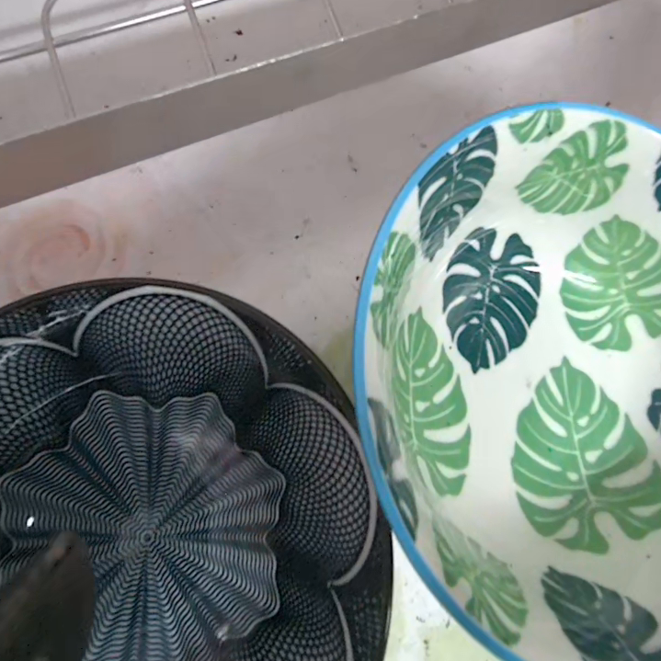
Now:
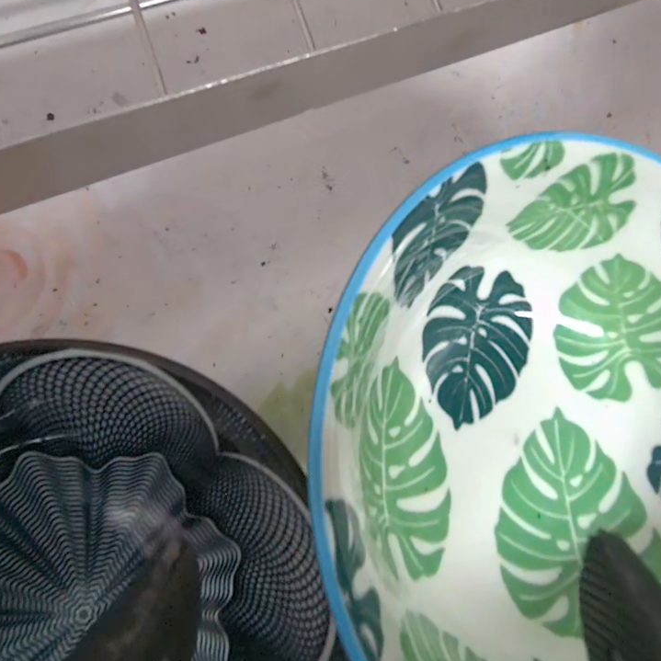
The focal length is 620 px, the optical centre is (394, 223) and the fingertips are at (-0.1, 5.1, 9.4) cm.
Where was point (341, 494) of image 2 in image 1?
[381, 399]
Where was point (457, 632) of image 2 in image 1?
[480, 539]
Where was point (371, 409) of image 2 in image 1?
[400, 349]
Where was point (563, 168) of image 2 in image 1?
[563, 134]
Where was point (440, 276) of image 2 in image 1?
[458, 234]
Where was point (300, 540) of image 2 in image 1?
[341, 454]
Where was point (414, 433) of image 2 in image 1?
[437, 374]
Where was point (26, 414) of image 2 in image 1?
[102, 352]
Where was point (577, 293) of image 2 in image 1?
[580, 254]
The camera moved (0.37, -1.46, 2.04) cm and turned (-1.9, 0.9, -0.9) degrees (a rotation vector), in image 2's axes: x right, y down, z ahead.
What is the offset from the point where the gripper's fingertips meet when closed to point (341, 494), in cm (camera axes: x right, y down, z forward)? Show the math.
Same point in image 1: (381, 399)
Lens distortion: small
With the camera's turn undone = (381, 399) rotated by (1.9, -0.9, 0.9) degrees = (369, 377)
Shift in y = 377 - 494 = -117 px
Pixels from centre = 377 - 223 = 154 px
Depth = (focal length * move down - pixels from centre * move ahead) / shift = (620 * (-1.46) - 154 * 2.04) / (-117) = (-905.2 - 314.16) / (-117) = -1219.36 / (-117) = 10.4 cm
Right of the camera ≈ -0.9 cm
Down from the camera ≈ 4.2 cm
Offset = (right, down, depth) - fingertips = (-0.9, 4.2, 10.4) - (-0.1, 5.1, 9.4) = (-0.8, -0.9, 1.0) cm
Would the fingertips close on that exact spot? maybe
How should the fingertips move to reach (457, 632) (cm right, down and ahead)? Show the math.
Same point in image 1: (480, 539)
Lens distortion: small
With the camera's turn undone = (480, 539) rotated by (1.9, -0.9, 0.9) degrees = (464, 514)
Shift in y = 514 - 632 = -118 px
Pixels from centre = 514 - 223 = 291 px
Depth = (focal length * move down - pixels from centre * move ahead) / shift = (620 * (-1.46) - 291 * 2.04) / (-118) = (-905.2 - 593.64) / (-118) = -1498.84 / (-118) = 12.7 cm
Right of the camera ≈ 1.3 cm
Down from the camera ≈ 7.9 cm
Offset = (right, down, depth) - fingertips = (1.3, 7.9, 12.7) - (-0.1, 5.1, 9.4) = (1.4, 2.8, 3.3) cm
Would the fingertips close on that exact spot? no
